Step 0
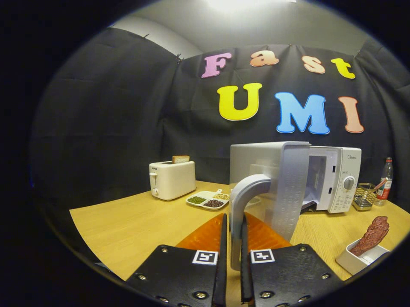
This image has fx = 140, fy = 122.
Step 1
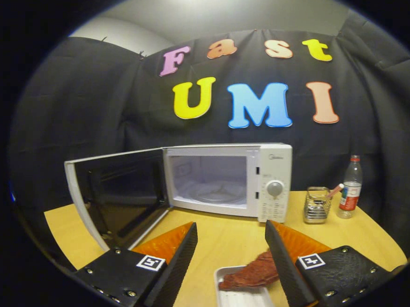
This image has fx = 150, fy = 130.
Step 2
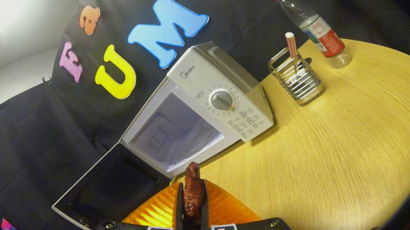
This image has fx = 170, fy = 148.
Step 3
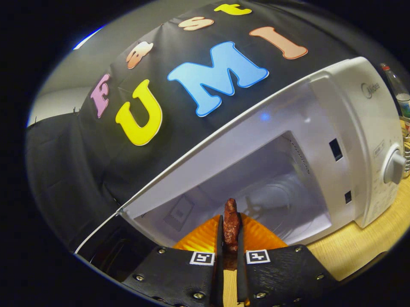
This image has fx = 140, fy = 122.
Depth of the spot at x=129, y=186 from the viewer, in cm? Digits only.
72.4
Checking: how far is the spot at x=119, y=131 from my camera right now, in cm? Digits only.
67.4
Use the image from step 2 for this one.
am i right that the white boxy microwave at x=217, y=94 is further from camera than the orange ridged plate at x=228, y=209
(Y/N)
Y
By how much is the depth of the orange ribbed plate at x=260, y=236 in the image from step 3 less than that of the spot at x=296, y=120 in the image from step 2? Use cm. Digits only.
21.5
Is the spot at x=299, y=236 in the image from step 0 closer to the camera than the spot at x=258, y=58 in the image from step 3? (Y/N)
Y
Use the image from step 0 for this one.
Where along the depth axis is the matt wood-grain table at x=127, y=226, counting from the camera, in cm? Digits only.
31.5
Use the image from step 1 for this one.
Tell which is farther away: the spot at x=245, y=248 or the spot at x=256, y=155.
spot at x=256, y=155
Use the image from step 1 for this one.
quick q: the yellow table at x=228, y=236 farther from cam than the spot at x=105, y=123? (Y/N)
N
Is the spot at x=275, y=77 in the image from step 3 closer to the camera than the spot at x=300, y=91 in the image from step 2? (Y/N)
N
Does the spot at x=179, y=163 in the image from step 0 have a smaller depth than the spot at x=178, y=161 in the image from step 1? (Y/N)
N
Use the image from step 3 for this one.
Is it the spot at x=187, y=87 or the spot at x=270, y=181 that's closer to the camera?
spot at x=270, y=181
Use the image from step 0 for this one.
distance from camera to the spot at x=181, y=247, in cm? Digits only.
7.4
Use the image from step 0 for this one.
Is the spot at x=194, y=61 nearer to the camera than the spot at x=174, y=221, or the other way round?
spot at x=174, y=221
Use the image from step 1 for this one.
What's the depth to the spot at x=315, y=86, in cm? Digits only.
62.0
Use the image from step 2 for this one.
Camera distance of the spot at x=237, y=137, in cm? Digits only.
37.5
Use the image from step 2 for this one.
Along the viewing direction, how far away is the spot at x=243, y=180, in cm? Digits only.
29.2
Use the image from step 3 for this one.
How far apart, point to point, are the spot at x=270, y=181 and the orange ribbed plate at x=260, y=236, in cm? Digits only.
25.6
